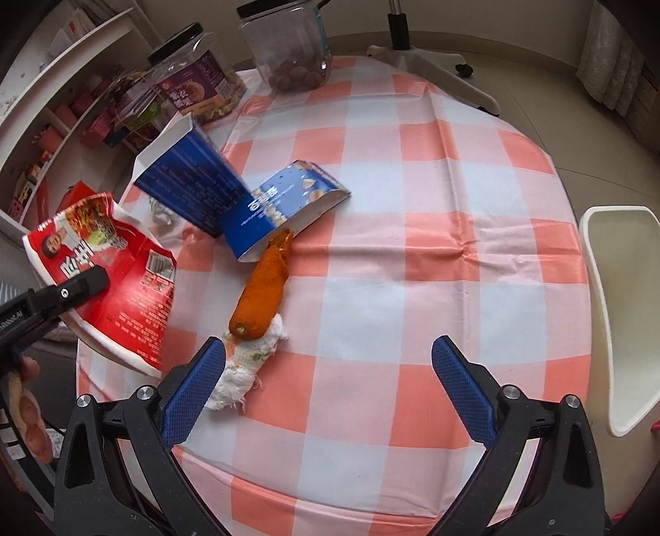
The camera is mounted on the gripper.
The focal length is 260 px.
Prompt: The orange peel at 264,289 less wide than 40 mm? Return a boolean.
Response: true

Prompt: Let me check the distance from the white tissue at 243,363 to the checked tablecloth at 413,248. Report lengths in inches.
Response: 5.6 in

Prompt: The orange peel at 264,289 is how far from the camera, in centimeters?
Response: 16.9 cm

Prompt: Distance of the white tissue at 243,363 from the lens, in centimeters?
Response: 15.5 cm

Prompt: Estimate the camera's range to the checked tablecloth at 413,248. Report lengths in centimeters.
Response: 17.4 cm

